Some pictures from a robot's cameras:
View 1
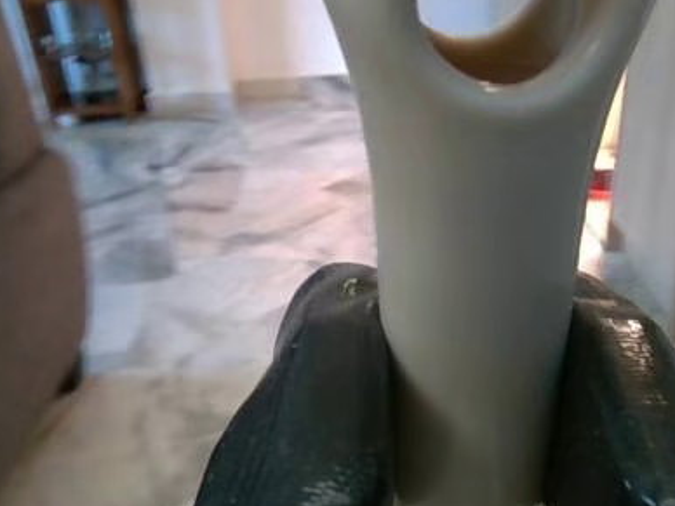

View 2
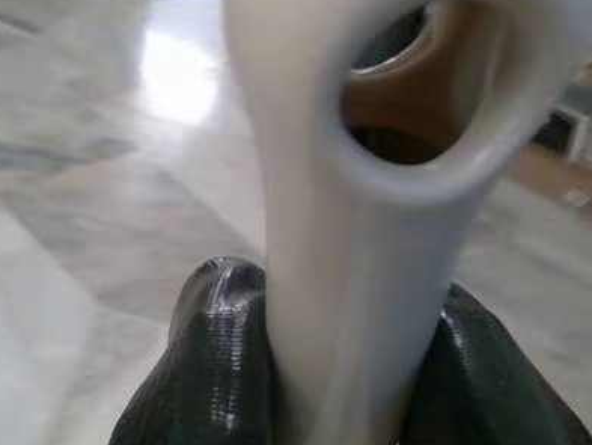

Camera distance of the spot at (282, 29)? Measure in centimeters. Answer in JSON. {"value_cm": 7}
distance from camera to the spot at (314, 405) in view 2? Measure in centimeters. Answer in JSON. {"value_cm": 7}
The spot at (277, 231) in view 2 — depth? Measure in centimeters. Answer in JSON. {"value_cm": 6}
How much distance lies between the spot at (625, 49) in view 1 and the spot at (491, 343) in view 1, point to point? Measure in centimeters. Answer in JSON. {"value_cm": 3}
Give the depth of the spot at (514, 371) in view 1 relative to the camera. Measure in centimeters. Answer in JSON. {"value_cm": 7}
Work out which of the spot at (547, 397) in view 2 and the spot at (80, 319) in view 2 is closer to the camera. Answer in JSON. {"value": "spot at (547, 397) in view 2"}
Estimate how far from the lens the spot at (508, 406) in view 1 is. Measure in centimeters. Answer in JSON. {"value_cm": 7}
